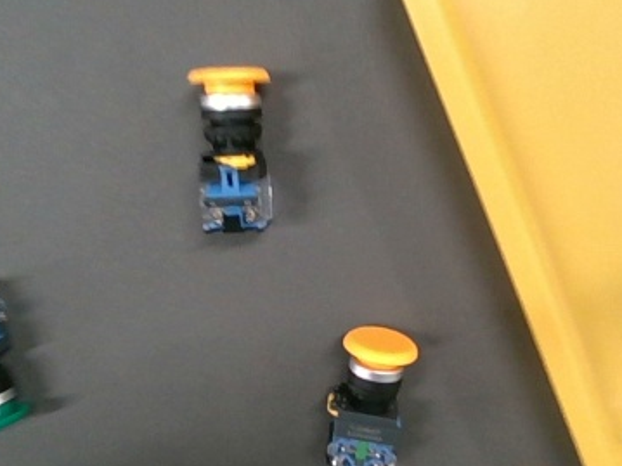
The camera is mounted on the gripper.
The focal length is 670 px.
**What's the depth of the yellow-capped button at (382,349) in this frame? A rough figure will do.**
35 cm

**Actual length of the yellow-capped button at (382,349), please. A rough figure will do.**
4 cm

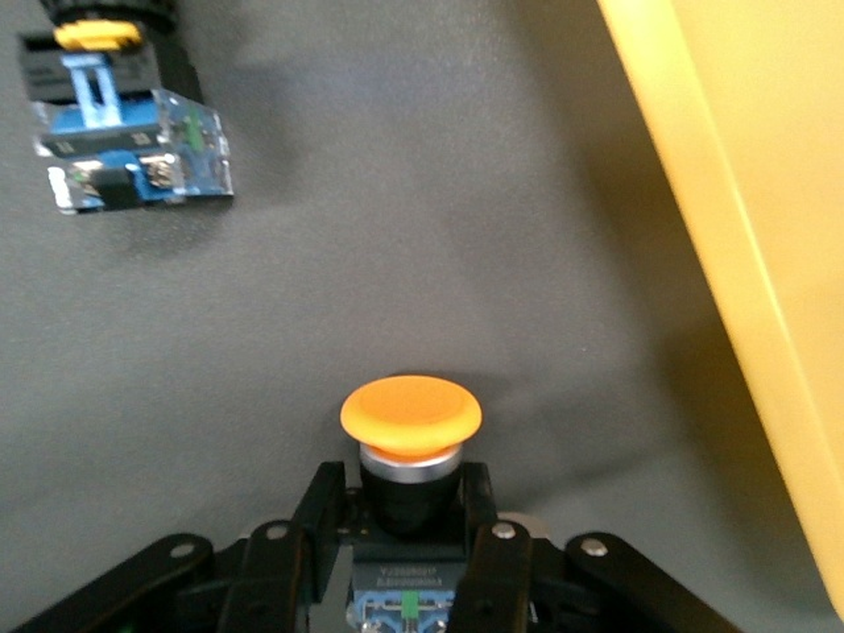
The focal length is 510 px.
**What's the depth of the yellow-capped button at (86,33) in this frame? A rough figure will do.**
10 cm

